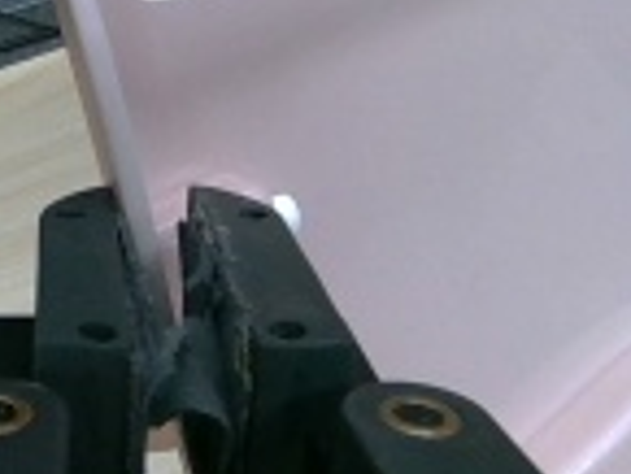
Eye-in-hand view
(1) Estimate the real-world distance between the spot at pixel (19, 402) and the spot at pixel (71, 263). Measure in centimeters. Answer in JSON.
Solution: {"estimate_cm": 2.4}
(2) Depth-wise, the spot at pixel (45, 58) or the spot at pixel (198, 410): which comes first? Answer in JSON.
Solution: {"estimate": "spot at pixel (198, 410)"}
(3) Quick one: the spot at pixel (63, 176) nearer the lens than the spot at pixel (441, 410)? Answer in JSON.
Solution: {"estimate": false}
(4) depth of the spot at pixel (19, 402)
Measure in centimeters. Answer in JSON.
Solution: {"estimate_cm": 7.0}
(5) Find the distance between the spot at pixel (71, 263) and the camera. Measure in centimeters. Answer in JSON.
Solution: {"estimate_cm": 9.2}
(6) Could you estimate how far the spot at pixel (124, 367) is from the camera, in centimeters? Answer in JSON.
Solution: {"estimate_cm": 8.0}
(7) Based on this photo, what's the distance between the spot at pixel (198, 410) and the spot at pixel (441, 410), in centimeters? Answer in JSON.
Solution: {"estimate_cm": 2.2}
